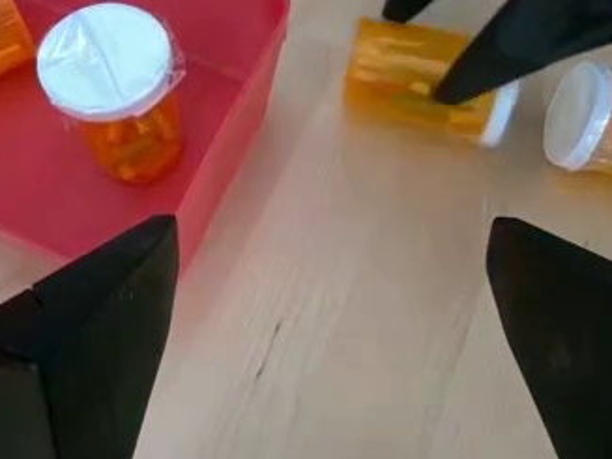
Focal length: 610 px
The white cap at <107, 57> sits 20.4 centimeters from the camera.
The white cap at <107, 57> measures 4.5 centimeters across.
